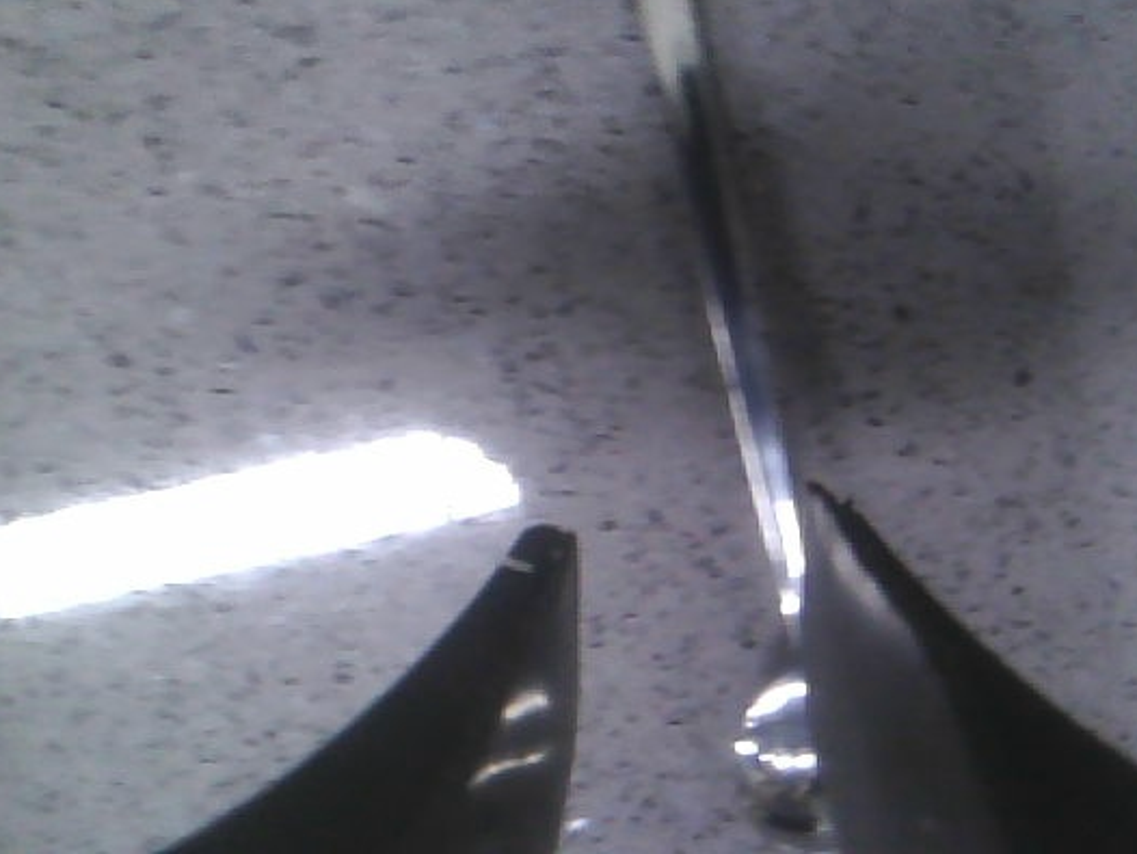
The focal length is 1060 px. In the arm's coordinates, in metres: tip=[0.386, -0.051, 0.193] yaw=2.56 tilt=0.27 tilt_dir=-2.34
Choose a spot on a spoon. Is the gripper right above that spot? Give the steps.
Spoon: at (777, 755)
Going straight down, the gripper lands at: (676, 445)
Error right in the image ~ 0.018 m
Error up in the image ~ -0.061 m
Image right, in the arm's axes = (cos(yaw), sin(yaw)) = (cos(2.56), sin(2.56)) = (-0.836, 0.549)
Image up, in the arm's axes = (-sin(yaw), cos(yaw)) = (-0.549, -0.836)
Move = error right * image right + error up * image up = 0.018 * (-0.836, 0.549) + (-0.061) * (-0.549, -0.836) = (0.018, 0.061) m
New position = tip + move = (0.386, -0.051) + (0.018, 0.061) = (0.404, 0.010) m
Distance to move = sqrt(0.018**2 + 0.061**2) = 0.064 m
Lined up (within 0.02 m)? 0.064 >= 0.02, so no
